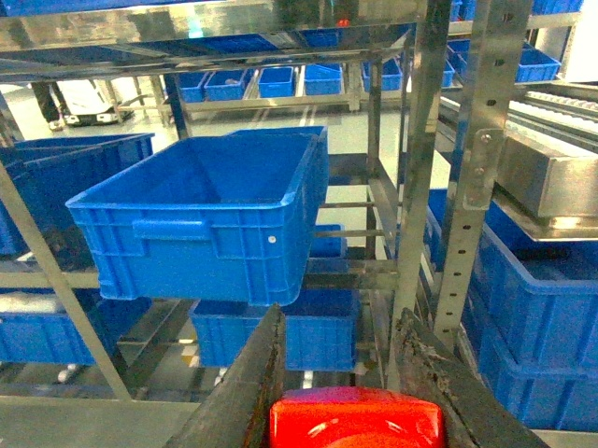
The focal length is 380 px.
Identify the one closer to the camera: the red block @ 355,420 or pixel 305,268.
The red block @ 355,420
Tell me whether pixel 349,329 is closer to the camera than pixel 467,398. (Y/N)
N
the depth at pixel 162,343 (inches)? Round it.
About 44 in
Tell me the distance between the camera and pixel 269,411. (in inches) Round it.
About 3 in
how far is it pixel 305,268 to the red block @ 355,420
(in inches) Round it.
About 21 in
More than 10 in between the camera and pixel 262,245? (Y/N)
Y
